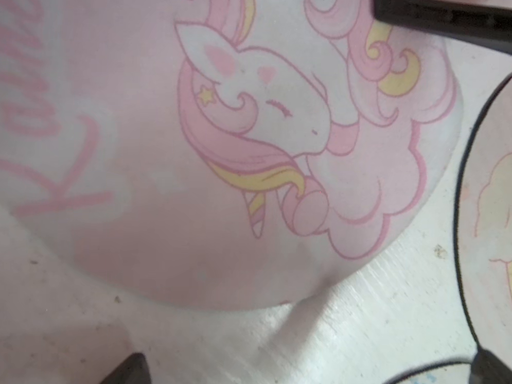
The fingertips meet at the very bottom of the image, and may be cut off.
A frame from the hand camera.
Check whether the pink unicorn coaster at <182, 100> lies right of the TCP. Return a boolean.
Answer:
false
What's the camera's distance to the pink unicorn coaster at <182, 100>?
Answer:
~4.3 inches
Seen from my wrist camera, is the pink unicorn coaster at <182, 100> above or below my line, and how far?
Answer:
up 2.3 inches
